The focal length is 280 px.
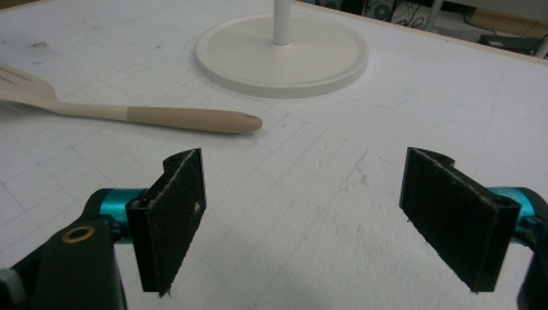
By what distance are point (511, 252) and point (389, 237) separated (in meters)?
0.069

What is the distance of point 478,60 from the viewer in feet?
1.089

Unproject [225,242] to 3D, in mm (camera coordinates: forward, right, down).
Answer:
(168, -28, 52)

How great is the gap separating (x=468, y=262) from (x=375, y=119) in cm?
19.4

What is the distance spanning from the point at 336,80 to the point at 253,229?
175 mm

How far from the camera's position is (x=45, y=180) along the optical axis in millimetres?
202

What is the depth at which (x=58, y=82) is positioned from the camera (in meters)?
0.298

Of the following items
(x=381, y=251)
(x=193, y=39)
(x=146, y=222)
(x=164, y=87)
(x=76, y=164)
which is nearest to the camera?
(x=146, y=222)

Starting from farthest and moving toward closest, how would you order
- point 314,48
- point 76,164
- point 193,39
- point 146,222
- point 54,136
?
1. point 193,39
2. point 314,48
3. point 54,136
4. point 76,164
5. point 146,222

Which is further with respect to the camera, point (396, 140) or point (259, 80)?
point (259, 80)

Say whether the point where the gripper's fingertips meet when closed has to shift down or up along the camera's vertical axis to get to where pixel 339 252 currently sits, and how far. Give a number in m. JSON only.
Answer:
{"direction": "down", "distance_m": 0.048}

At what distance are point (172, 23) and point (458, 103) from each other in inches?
15.29

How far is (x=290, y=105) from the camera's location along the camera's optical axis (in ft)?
0.877

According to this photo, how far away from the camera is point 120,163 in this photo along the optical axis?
0.214 m

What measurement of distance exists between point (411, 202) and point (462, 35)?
94.67 inches

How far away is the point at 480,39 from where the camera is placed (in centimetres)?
184.5

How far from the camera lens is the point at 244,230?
6.82 inches

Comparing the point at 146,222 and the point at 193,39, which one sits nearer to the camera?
the point at 146,222

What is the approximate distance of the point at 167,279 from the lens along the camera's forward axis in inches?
2.79

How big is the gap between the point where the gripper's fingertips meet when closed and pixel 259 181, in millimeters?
91

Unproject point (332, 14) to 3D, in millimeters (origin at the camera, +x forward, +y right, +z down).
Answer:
(450, 96, -227)

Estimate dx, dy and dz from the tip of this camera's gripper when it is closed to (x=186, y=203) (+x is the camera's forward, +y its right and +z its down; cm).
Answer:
(-2.7, -3.5, 0.6)

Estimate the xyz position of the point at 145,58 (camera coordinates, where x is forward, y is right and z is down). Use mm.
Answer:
(337, -154, -117)

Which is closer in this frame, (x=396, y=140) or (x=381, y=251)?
(x=381, y=251)

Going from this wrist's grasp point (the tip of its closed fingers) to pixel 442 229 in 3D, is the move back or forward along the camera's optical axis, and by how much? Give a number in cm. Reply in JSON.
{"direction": "back", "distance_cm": 3.2}

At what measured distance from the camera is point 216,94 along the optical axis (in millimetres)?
280
